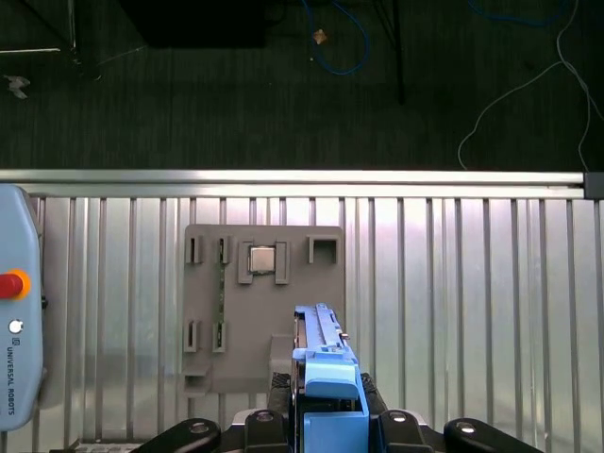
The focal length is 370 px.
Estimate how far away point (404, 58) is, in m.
1.352
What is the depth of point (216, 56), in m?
1.330
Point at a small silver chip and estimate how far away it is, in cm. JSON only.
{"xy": [260, 255], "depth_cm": 47.7}
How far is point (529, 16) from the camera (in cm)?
138.5
